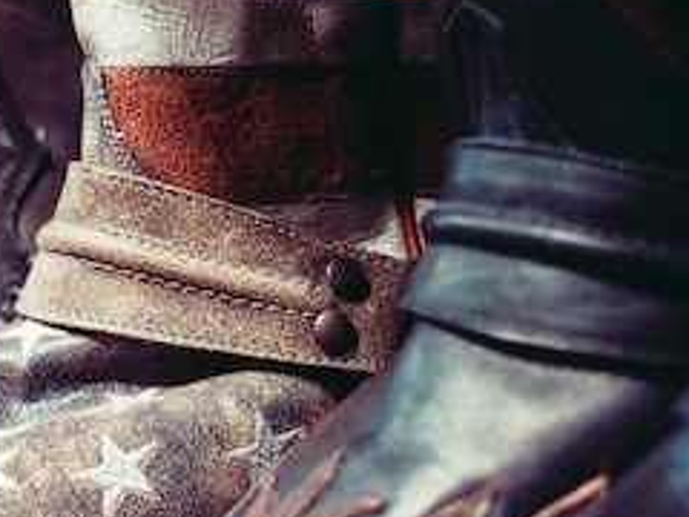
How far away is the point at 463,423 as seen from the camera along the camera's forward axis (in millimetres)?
545

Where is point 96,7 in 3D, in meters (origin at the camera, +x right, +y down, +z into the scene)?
(-0.10, -0.10, 0.79)

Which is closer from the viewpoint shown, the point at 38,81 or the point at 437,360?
the point at 437,360

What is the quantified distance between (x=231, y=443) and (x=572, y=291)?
0.24 metres

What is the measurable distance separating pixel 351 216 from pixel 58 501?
160mm

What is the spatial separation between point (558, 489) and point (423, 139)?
0.29 m

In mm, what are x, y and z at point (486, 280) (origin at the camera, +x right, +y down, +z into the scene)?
(39, 6, 556)

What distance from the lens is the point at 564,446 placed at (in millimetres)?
541

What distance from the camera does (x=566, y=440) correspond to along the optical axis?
0.54m

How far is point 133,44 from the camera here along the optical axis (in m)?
0.78

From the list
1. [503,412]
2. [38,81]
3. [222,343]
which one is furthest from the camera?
[38,81]

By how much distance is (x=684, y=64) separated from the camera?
0.56 m

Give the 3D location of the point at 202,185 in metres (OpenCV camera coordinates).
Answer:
(-0.05, -0.03, 0.77)

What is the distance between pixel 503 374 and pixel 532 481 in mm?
31

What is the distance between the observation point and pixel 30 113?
96cm

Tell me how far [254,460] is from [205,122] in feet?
0.43

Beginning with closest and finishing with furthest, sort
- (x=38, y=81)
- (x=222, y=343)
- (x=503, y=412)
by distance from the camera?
(x=503, y=412) < (x=222, y=343) < (x=38, y=81)

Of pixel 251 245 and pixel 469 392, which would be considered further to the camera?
pixel 251 245

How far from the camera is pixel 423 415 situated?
21.8 inches

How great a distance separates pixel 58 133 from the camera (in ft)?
3.12

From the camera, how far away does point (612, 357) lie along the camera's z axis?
0.54 meters

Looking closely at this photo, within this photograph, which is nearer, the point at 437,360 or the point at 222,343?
the point at 437,360

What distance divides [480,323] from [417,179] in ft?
0.85
